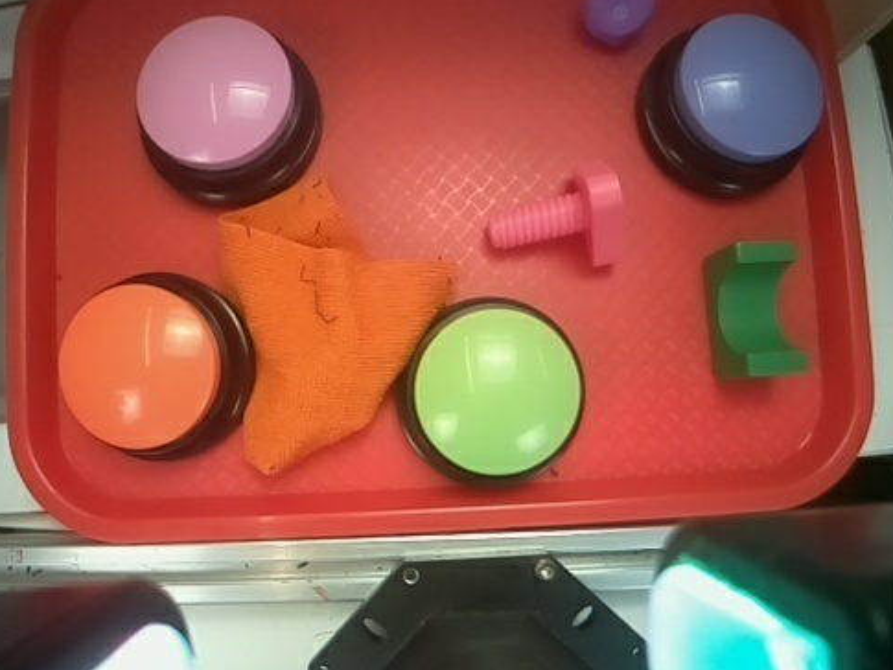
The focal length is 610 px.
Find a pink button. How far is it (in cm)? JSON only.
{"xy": [223, 98], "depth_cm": 23.6}
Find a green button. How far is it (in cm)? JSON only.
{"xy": [496, 389], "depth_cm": 24.5}
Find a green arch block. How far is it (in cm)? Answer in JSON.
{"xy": [755, 311], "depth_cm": 27.3}
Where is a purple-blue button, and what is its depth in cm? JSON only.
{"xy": [731, 94], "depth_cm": 25.5}
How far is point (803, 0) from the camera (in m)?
0.265
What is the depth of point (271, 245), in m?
0.240
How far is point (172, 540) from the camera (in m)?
0.257
